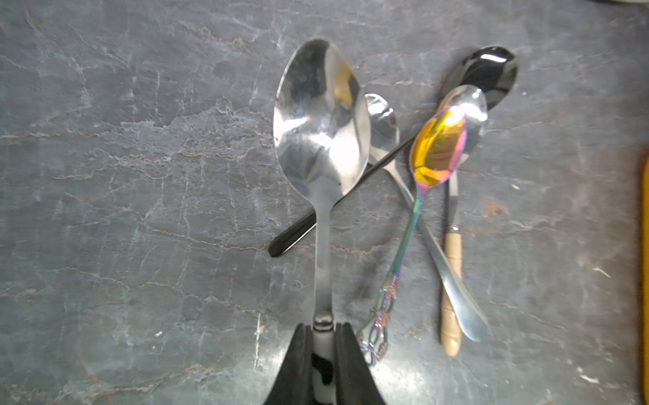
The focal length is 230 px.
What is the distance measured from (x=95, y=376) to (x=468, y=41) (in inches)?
13.17

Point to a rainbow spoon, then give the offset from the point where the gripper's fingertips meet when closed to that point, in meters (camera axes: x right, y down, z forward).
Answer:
(438, 147), offset (0.079, -0.086, 0.058)

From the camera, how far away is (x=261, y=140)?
6.14 inches

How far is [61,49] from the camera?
14.8 cm

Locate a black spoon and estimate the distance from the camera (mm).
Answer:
(488, 73), 157 mm

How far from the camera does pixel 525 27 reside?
187 millimetres

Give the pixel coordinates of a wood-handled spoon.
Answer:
[451,280]

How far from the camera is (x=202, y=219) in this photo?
5.81 inches

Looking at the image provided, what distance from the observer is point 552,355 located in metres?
0.166

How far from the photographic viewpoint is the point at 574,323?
0.557 ft

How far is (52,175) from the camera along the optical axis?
141 millimetres

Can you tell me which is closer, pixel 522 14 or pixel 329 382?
pixel 329 382

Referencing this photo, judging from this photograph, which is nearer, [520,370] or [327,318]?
[327,318]

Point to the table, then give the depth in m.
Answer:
(140, 175), 0.146 m

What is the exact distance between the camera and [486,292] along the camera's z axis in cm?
16.4

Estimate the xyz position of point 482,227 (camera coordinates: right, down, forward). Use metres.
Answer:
(0.119, 0.016, 0.168)

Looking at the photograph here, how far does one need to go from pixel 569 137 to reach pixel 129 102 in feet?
1.078

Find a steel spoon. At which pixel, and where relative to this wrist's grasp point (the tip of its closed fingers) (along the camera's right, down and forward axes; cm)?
[383,118], offset (4.4, -10.8, 6.7)

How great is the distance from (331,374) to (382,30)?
0.208 m

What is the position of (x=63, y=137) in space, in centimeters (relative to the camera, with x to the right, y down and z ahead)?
(-16.3, -4.0, 14.3)

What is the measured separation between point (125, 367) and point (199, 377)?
0.142 feet

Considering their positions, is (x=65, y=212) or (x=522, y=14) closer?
(x=65, y=212)
